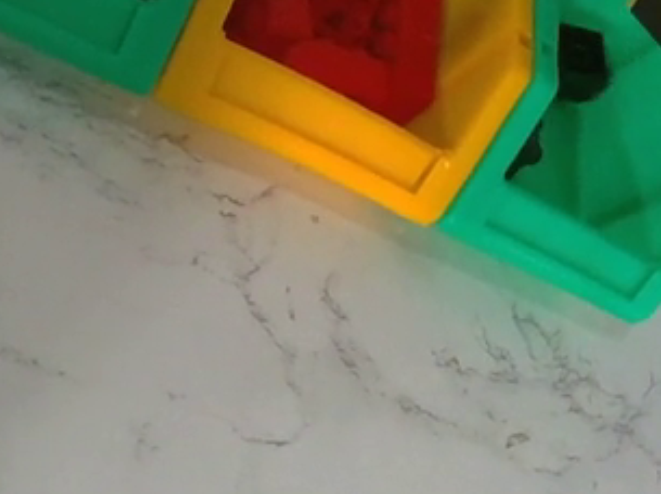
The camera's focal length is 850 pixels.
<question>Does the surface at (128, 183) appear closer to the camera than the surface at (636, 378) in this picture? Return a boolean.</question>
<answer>true</answer>
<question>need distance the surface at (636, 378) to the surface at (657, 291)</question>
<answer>5.8 cm</answer>
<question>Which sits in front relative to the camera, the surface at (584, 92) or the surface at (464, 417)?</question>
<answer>the surface at (464, 417)</answer>
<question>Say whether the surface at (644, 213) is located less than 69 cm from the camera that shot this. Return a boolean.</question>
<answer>true</answer>
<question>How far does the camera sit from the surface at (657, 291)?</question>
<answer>38.1 cm</answer>
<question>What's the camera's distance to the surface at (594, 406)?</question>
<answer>39.5 cm</answer>
